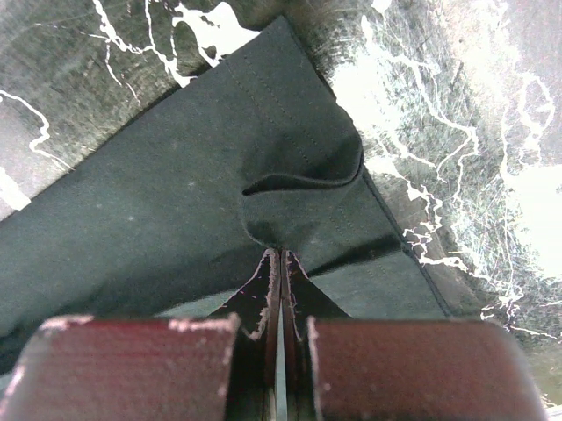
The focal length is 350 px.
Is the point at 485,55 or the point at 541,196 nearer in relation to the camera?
the point at 485,55

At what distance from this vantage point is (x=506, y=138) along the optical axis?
0.464ft

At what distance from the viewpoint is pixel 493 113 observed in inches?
5.34

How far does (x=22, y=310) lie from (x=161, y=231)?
0.356 ft

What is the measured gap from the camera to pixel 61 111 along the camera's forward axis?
0.135 m

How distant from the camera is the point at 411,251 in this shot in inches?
6.97

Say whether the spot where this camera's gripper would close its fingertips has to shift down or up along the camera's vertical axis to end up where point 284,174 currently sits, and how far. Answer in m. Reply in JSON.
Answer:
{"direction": "up", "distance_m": 0.036}

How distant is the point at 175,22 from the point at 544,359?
29.7 cm

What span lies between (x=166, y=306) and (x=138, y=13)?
0.475 ft

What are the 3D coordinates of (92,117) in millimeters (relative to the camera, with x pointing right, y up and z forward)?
(-77, 39, 137)

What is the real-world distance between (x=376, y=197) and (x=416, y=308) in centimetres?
8.2

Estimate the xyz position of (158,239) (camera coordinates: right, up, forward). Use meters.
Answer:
(-0.062, -0.012, 0.168)

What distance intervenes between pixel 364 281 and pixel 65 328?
16.4cm

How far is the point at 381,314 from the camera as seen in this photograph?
0.201 metres

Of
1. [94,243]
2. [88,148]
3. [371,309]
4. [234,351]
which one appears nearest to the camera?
[234,351]

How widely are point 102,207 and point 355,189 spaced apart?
11.6 centimetres

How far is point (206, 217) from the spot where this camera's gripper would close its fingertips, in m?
0.040

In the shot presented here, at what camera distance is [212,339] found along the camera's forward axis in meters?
0.034

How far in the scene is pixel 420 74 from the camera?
12.7cm

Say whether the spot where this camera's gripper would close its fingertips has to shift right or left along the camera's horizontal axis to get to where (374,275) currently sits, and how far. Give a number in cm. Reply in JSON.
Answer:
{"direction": "right", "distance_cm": 4.9}

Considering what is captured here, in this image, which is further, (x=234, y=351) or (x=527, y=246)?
(x=527, y=246)

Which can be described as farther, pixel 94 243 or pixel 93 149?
pixel 94 243

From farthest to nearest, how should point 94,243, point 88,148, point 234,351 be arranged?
point 94,243
point 88,148
point 234,351

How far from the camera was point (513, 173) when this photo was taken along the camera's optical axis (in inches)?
5.95

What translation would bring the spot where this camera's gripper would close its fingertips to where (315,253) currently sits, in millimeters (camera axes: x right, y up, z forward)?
(17, -1, 24)

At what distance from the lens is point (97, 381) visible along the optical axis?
0.031 m

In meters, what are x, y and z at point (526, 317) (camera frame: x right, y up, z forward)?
(0.149, -0.064, 0.209)
